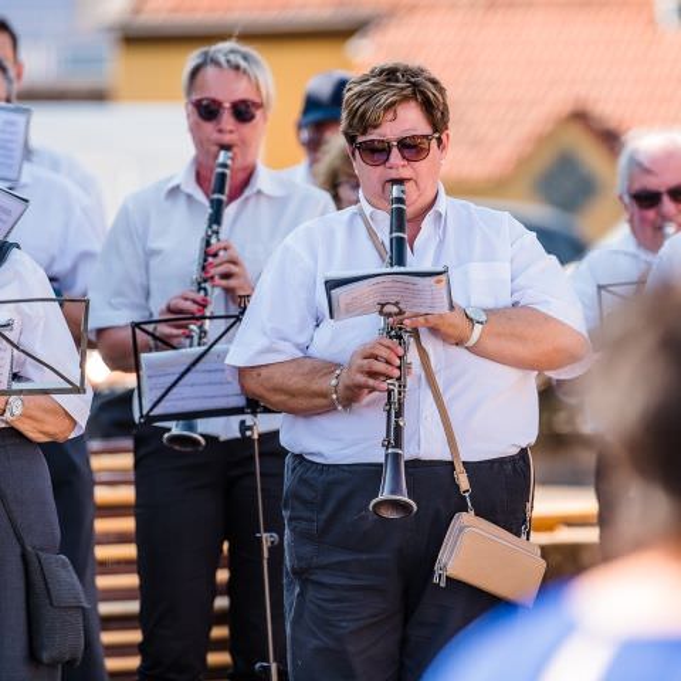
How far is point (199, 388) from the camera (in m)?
9.297
